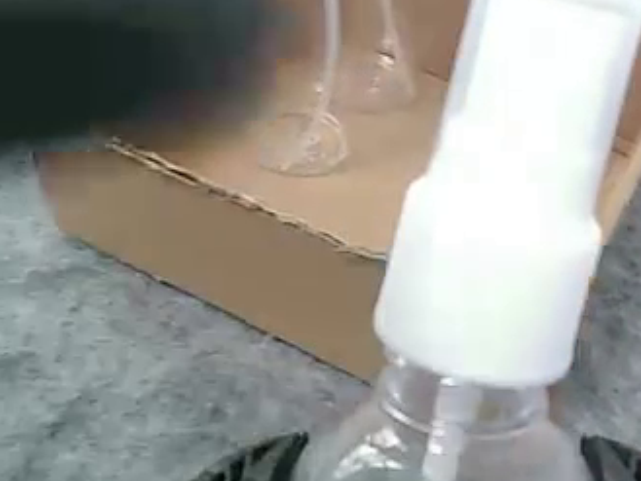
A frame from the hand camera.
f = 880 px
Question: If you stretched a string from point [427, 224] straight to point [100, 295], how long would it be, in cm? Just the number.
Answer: 20.8

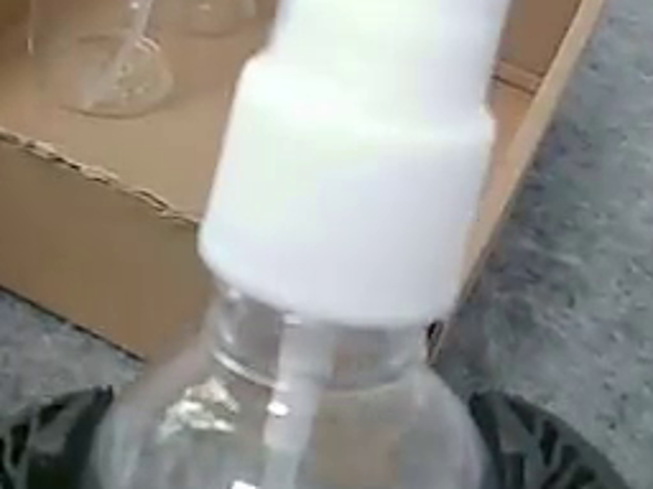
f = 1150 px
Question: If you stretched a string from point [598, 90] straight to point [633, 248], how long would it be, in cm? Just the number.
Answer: 7.4

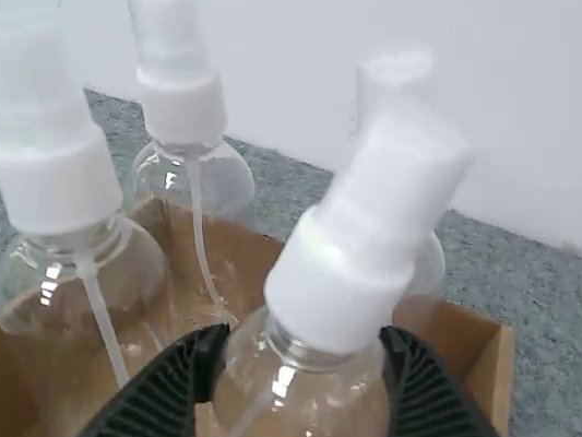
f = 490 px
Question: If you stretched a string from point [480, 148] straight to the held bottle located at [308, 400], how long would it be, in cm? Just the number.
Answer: 30.7

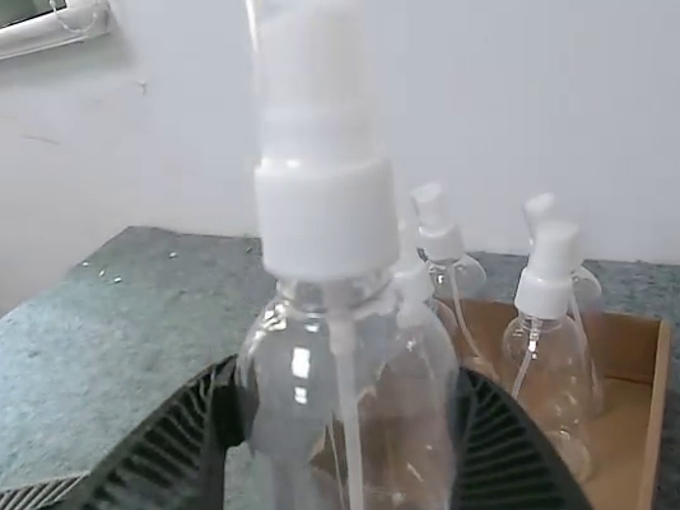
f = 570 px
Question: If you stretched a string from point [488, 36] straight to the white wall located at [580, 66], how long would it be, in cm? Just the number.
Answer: 7.9

